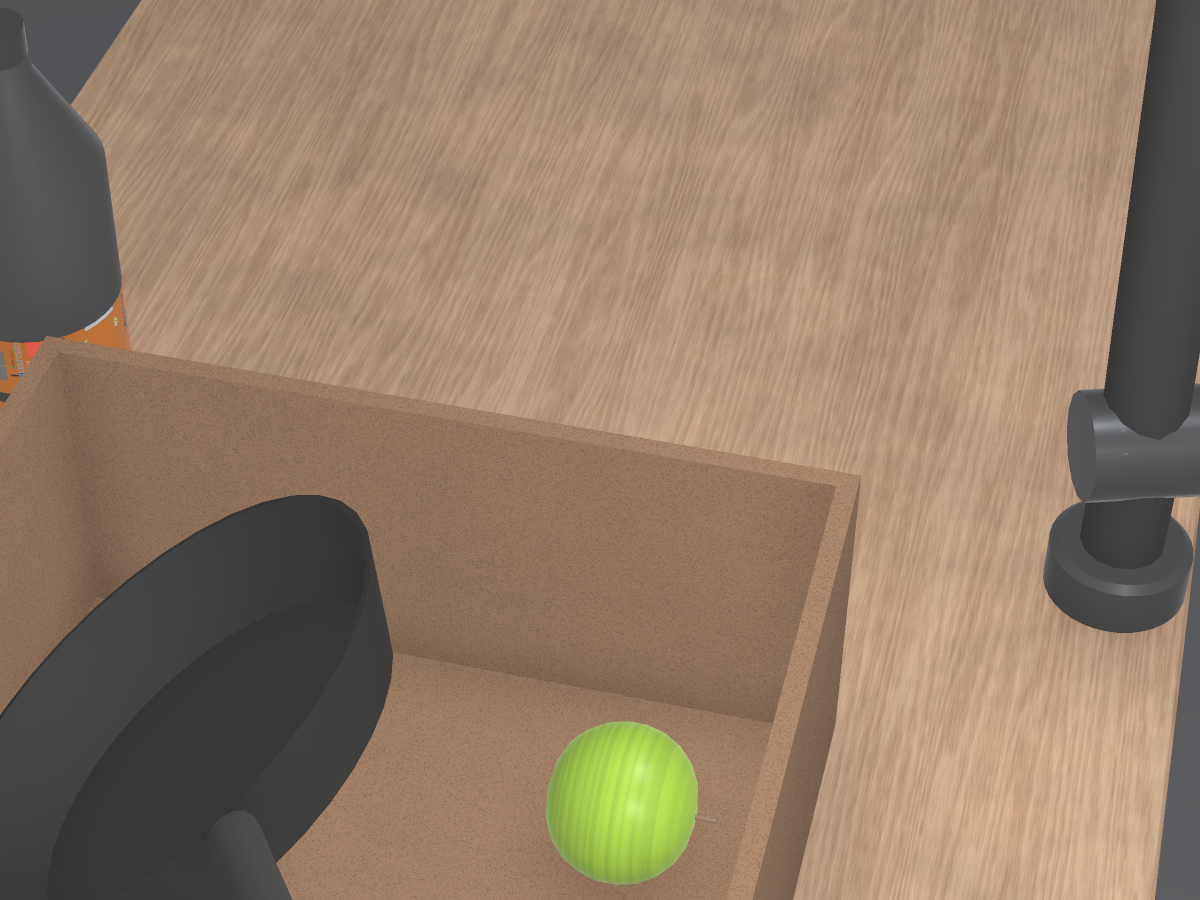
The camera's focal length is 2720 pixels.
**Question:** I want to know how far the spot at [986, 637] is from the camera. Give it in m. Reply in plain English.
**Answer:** It's 1.41 metres away.

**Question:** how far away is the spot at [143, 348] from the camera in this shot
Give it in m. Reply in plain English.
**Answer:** That's 1.58 metres.

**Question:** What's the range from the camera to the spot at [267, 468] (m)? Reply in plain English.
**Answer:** 1.33 metres.

